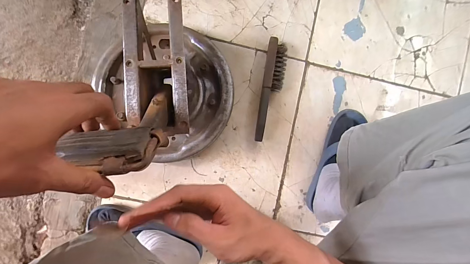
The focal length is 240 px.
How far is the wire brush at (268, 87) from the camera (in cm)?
56.2
